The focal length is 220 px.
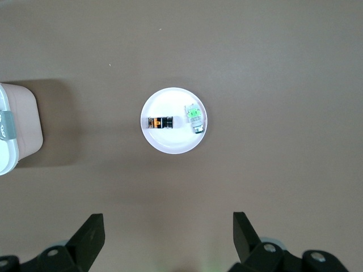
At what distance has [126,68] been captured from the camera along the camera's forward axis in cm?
60.3

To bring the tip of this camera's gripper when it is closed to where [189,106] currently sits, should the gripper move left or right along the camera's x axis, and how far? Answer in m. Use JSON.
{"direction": "right", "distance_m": 0.030}

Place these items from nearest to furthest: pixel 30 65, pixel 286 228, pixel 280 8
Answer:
pixel 280 8 < pixel 30 65 < pixel 286 228

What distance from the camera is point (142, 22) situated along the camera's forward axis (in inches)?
22.79

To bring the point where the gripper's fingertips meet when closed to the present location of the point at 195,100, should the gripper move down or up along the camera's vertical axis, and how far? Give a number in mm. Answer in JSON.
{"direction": "up", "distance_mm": 159}

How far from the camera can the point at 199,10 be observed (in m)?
0.567

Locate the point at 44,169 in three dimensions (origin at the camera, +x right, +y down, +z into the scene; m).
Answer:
(-0.425, 0.100, 0.671)

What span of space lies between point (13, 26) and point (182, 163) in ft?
1.965

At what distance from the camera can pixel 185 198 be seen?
2.188ft

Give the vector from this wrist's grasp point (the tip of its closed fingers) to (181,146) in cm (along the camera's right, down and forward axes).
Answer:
(0.8, -3.4, 46.5)

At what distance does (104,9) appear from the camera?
1.893ft

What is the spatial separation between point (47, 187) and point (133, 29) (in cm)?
54.2

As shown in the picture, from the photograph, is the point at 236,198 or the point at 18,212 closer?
the point at 236,198

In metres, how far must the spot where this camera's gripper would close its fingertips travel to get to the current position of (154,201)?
0.534

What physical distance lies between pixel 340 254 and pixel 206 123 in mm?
587

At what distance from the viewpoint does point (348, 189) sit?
63.6 cm

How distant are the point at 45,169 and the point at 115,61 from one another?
392mm

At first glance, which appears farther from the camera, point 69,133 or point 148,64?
point 69,133

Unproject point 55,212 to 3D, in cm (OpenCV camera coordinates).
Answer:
(-40.9, 24.2, 69.8)

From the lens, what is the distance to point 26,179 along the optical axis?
2.233 feet

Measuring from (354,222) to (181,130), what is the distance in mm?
590

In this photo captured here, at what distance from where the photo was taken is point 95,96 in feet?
2.040

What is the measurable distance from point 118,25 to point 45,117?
0.339 metres

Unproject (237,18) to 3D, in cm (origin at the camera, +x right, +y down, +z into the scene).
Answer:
(14.2, -30.8, 56.6)

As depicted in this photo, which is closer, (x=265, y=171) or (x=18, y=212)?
(x=265, y=171)

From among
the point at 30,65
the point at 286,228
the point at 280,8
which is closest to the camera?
the point at 280,8

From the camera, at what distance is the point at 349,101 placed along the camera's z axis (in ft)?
1.938
